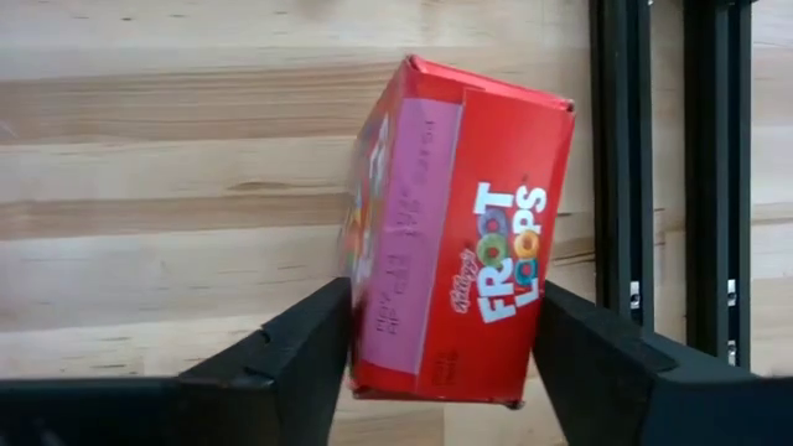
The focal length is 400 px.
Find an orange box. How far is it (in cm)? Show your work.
Location: (464, 140)
Edges: (415, 398), (475, 76)
Size in pixels = sqrt((475 - 415)^2 + (398 - 76)^2) = 328 px
Physical size: about 7.3 cm
Depth = focal length * physical size / size in pixels = 400 * 7.3 / 328 = 8.9 cm
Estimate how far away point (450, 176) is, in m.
0.089
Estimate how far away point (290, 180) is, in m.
0.203
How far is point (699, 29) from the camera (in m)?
0.214
